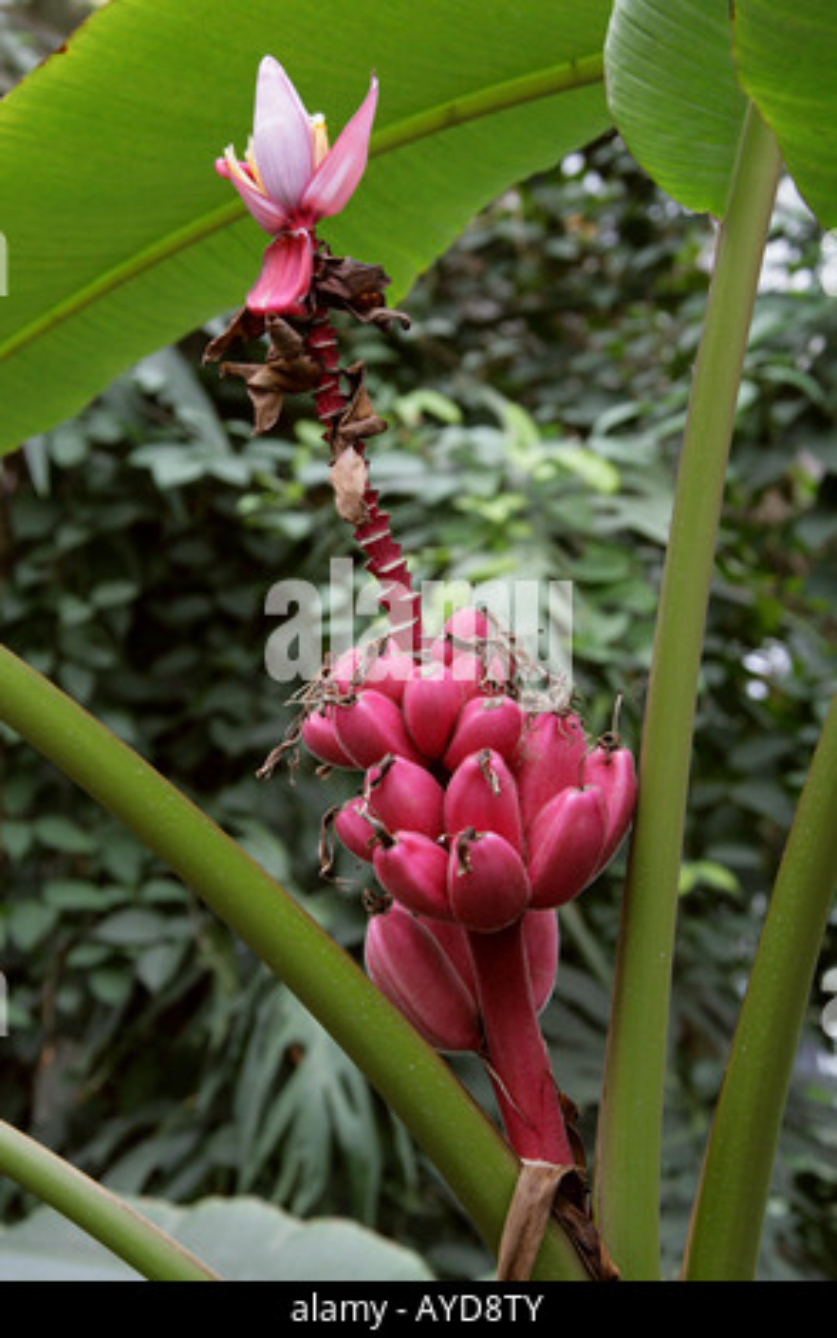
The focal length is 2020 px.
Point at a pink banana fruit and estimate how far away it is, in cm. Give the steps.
Location: (422, 980)
Edge pixels: (377, 915), (471, 1049)
Apparent size = √((471 - 377)² + (1049 - 915)²) = 164 px
True size ≈ 6.9 cm
Distance = focal length × true size / apparent size = 2020 × 6.9 / 164 = 85.0 cm
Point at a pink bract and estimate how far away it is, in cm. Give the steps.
Location: (294, 180)
Edge pixels: (277, 61), (277, 311)
Apparent size = 311 - 61 = 250 px
True size ≈ 10.1 cm
Distance = focal length × true size / apparent size = 2020 × 10.1 / 250 = 81.6 cm
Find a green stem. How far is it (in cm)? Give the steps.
Location: (673, 733)
Edge pixels: (622, 1271), (750, 109)
Apparent size = √((750 - 622)² + (1271 - 109)²) = 1169 px
True size ≈ 49.6 cm
Distance = focal length × true size / apparent size = 2020 × 49.6 / 1169 = 85.7 cm
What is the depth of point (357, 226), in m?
1.176
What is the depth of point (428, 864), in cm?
80.9
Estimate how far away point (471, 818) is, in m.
0.810
